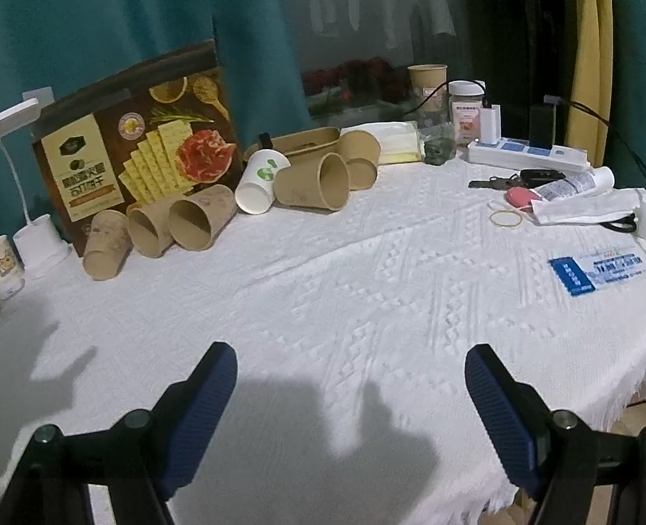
Would you say the surface at (335, 39) or the power strip at (527, 153) is farther from the camera? The surface at (335, 39)
Would you say the surface at (121, 278) or the blue card at (602, 268) is farther from the camera? The surface at (121, 278)
Would you say the surface at (641, 191) or the surface at (73, 106) is farther from the camera? The surface at (73, 106)
Would you say the surface at (425, 456) or the surface at (158, 335) is farther from the camera? The surface at (158, 335)
Give the depth of the surface at (253, 356) relative to the camera. No need to be exact. Spell it out. Twenty-eight centimetres
